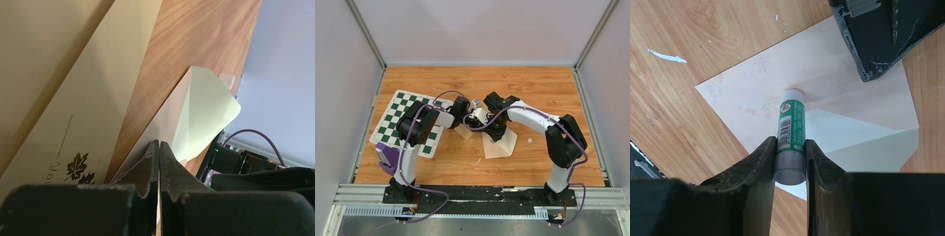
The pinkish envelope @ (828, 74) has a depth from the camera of 163 mm.
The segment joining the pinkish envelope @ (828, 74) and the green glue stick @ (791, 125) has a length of 53 mm.
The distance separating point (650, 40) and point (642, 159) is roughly 159 mm.
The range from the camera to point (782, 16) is 145 mm.
